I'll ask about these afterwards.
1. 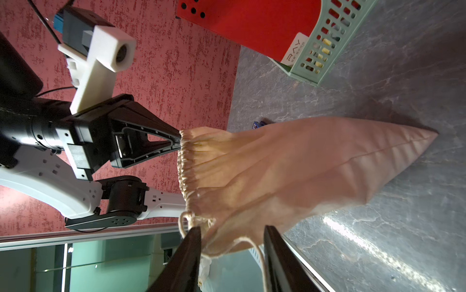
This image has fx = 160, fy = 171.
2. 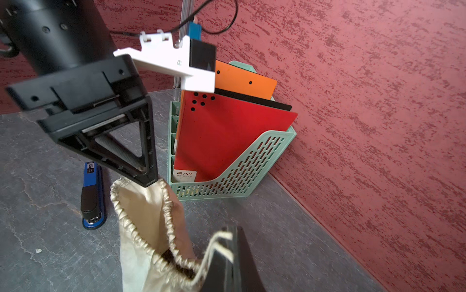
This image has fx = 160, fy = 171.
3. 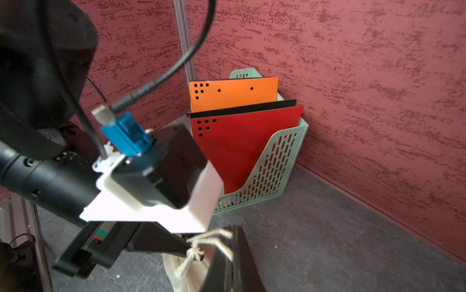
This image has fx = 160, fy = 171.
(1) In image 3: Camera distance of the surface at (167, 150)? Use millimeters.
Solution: 68
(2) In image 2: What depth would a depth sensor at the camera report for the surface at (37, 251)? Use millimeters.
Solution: 310
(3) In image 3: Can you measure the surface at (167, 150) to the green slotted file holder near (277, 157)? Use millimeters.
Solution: 359
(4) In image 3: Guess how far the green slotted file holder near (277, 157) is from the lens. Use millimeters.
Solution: 398
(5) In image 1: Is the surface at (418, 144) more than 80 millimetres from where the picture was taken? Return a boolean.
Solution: true
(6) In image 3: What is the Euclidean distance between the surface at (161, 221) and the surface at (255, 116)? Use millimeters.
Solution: 272
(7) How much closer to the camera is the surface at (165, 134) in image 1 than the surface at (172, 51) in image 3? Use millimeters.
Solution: 530
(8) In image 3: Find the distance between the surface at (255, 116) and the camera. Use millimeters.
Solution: 326
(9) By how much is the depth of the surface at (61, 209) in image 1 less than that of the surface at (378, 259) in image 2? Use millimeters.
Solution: 218
